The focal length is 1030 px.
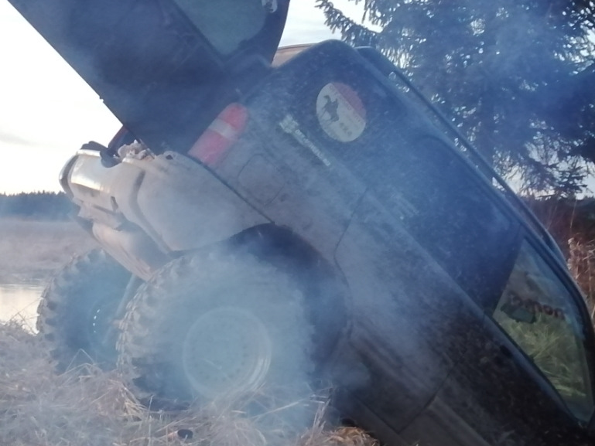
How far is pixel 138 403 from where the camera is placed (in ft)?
18.0

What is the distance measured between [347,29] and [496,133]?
136 inches

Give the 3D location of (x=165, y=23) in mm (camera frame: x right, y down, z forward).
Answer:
(-695, -1029, 5510)

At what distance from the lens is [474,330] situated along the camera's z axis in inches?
239

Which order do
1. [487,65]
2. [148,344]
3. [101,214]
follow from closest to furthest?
[148,344]
[101,214]
[487,65]

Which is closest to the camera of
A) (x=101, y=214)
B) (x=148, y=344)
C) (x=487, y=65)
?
(x=148, y=344)

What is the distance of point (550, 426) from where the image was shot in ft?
21.1

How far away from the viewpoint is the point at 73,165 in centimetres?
740

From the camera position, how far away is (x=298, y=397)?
5577 mm

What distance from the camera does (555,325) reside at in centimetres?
671

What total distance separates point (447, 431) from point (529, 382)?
2.03ft

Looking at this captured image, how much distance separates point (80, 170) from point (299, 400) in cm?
264

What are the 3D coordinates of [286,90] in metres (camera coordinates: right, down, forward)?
(-0.07, -0.71, 5.77)

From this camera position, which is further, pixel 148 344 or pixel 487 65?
pixel 487 65

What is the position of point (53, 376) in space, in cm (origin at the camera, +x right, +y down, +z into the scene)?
(-158, 98, 650)

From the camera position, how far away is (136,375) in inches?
219

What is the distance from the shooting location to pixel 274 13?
5.76 metres

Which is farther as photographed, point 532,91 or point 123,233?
point 532,91

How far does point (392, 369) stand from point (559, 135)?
14213mm

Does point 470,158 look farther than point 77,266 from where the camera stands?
No

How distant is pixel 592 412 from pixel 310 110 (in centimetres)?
287

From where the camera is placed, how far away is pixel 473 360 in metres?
6.09

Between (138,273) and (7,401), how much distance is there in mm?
1442
